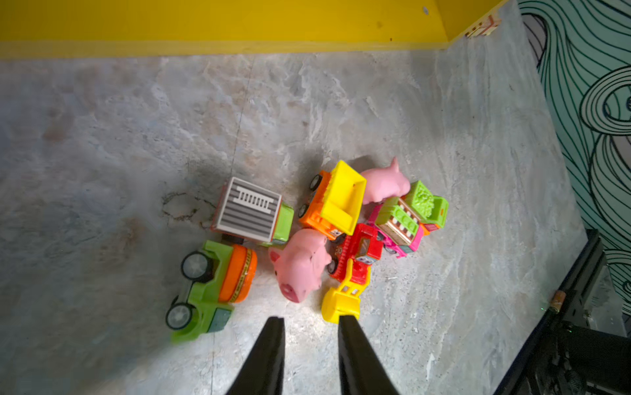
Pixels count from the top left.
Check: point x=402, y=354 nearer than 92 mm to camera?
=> No.
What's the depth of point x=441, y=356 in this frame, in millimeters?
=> 217 mm.
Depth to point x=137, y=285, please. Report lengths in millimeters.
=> 121 mm.
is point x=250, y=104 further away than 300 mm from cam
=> No.
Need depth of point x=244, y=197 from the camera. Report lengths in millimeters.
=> 115 mm.
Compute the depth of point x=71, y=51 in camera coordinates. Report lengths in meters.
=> 0.116 m.
